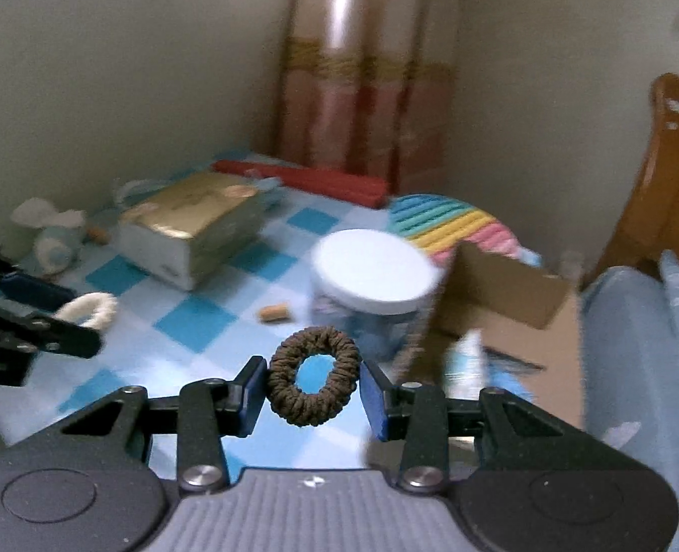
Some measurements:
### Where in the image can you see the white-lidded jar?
372,278

